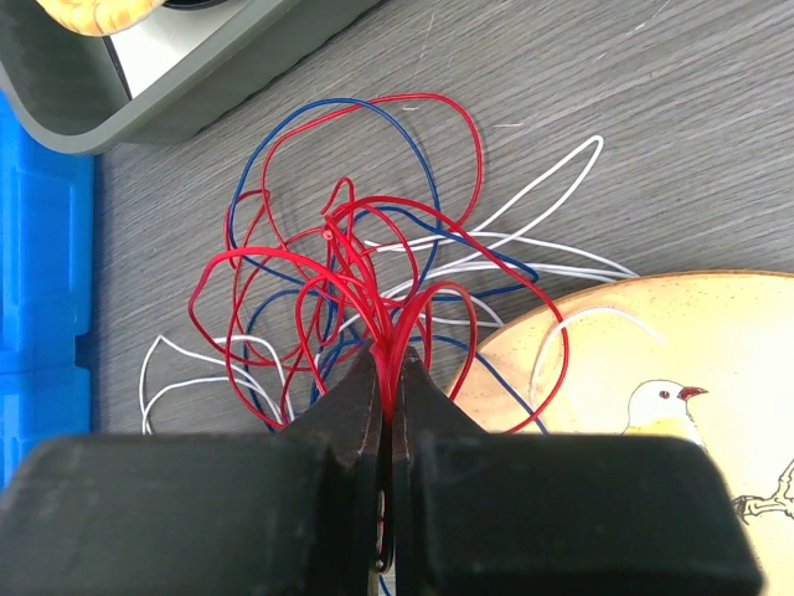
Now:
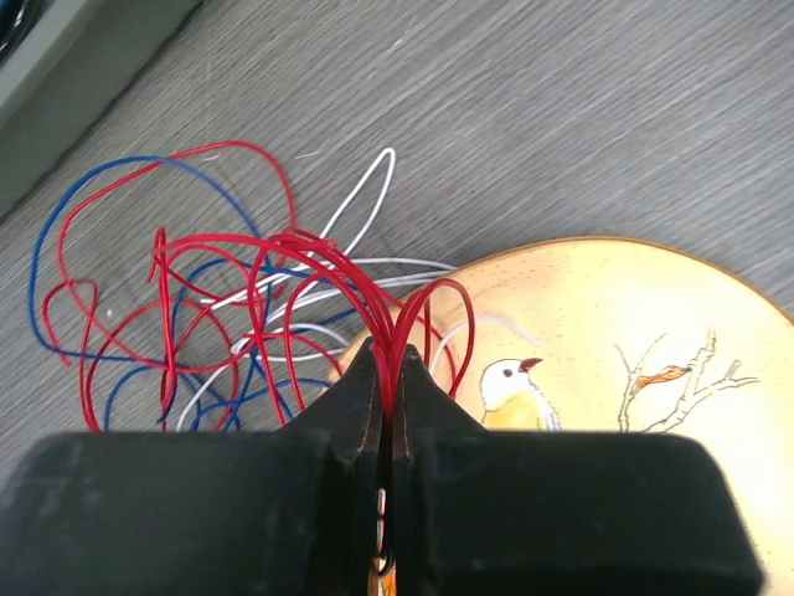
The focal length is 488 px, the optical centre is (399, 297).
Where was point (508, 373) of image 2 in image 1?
[664, 395]
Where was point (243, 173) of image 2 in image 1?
[439, 129]
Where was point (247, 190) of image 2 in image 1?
[438, 147]
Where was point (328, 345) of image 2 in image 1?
[479, 316]
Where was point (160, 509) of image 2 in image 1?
on the gripper
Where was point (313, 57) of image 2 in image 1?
[542, 27]
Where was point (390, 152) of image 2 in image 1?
[598, 140]
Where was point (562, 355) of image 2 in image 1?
[733, 394]
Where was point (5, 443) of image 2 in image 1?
[160, 325]
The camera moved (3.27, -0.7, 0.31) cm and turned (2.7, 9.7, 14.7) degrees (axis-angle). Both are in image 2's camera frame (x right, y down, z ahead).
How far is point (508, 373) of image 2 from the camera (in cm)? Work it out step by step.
In image 1: (664, 395)
Lens distortion: small
With the camera's turn undone = (664, 395) rotated by (-2.7, -9.7, -14.7) degrees = (585, 355)
Shift in x = 585 − 508 = 77 px
Pixels from centre = 585 − 399 = 186 px
Depth = (focal length × move right − pixels from centre × move ahead) / shift = (488 × 3.27 − 186 × 0.31) / 77 = (1595.76 − 57.66) / 77 = 1538.1 / 77 = 20.0 cm
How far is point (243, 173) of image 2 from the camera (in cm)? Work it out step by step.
In image 1: (439, 129)
Lens distortion: small
With the camera's turn undone = (439, 129) rotated by (-2.7, -9.7, -14.7) degrees = (316, 159)
Shift in x = 316 − 243 = 73 px
Pixels from centre = 316 − 399 = -83 px
Depth = (focal length × move right − pixels from centre × move ahead) / shift = (488 × 3.27 − (-83) × 0.31) / 73 = (1595.76 − (-25.73)) / 73 = 1621.49 / 73 = 22.2 cm
